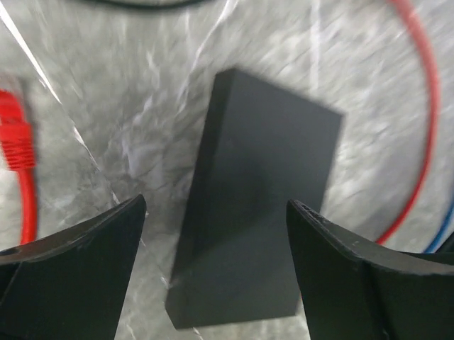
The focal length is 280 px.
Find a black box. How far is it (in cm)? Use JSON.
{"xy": [267, 149], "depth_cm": 17.4}
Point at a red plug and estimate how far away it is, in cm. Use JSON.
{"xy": [16, 141], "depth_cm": 13.0}
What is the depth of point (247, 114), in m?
0.164
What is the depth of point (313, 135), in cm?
19.3
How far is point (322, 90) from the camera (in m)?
0.224
